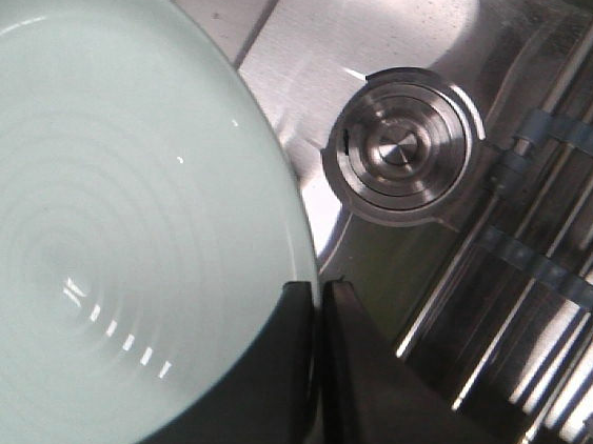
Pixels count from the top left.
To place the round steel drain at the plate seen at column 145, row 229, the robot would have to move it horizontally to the left in the image.
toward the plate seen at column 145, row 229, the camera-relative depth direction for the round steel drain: closer
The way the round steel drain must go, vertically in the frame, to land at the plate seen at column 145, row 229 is down.
